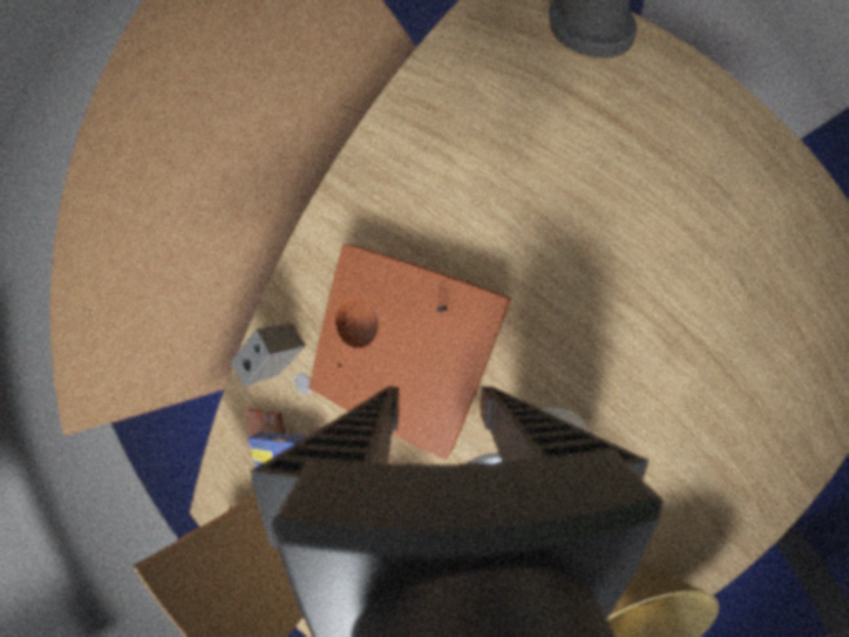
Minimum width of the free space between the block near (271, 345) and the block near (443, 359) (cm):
3.3 centimetres
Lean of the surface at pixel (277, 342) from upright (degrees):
0 deg
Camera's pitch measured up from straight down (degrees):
21 deg
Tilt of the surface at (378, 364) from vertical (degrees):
90 deg
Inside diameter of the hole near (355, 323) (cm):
4.8 centimetres
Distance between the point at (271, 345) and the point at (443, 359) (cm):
17.7 centimetres
